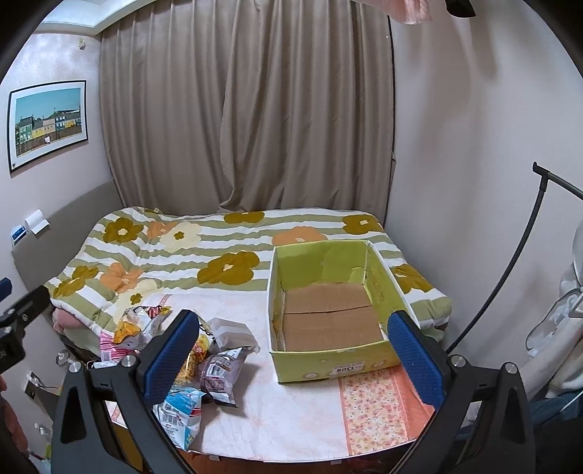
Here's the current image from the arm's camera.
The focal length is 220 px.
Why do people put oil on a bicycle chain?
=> Oil reduces friction and helps keep the chain from wearing out and rusting.
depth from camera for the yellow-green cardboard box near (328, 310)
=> 0.539 metres
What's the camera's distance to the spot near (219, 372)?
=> 0.326 metres
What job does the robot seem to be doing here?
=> It seems to be packing the pile of packets into the open box.
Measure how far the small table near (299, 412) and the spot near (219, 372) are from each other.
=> 0.160 metres
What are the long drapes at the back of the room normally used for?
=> Covering a window
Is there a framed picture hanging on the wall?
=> Yes, a framed picture hangs on the wall at the left.
